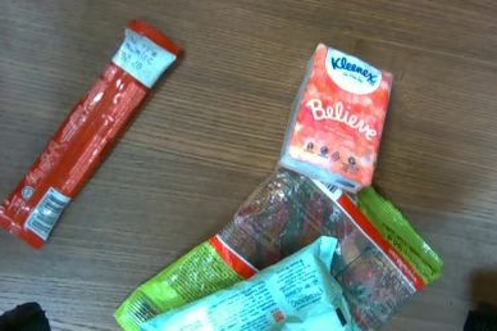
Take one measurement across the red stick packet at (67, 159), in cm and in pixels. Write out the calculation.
Real size ≈ 15.2 cm
Opposite edges: (14, 234), (158, 32)
Size in pixels = sqrt((158 - 14)^2 + (234 - 32)^2) = 248 px
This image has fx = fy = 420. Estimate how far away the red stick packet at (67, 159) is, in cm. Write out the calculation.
Depth = focal length * real size / size in pixels = 420 * 15.2 / 248 = 25.7 cm
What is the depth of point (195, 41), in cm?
25.9
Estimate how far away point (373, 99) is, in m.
0.242
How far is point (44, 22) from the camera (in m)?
0.248
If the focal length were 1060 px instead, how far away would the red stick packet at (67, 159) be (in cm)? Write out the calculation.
Depth = focal length * real size / size in pixels = 1060 * 15.2 / 248 = 65.0 cm
